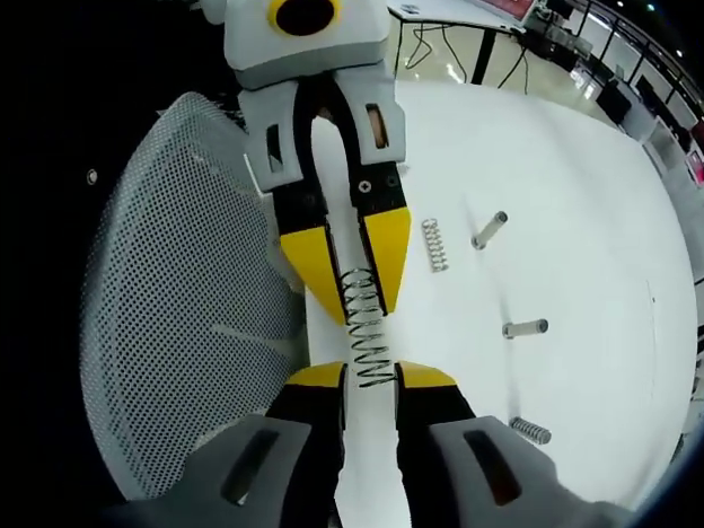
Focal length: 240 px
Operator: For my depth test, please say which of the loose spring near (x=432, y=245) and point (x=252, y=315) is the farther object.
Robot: loose spring near (x=432, y=245)
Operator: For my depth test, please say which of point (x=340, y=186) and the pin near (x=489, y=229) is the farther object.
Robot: point (x=340, y=186)
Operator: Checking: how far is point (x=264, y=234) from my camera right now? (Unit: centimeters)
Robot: 22.1
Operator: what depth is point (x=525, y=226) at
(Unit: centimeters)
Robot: 22.5
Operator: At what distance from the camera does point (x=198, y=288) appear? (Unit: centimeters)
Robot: 15.2
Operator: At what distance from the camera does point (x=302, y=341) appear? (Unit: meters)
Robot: 0.239
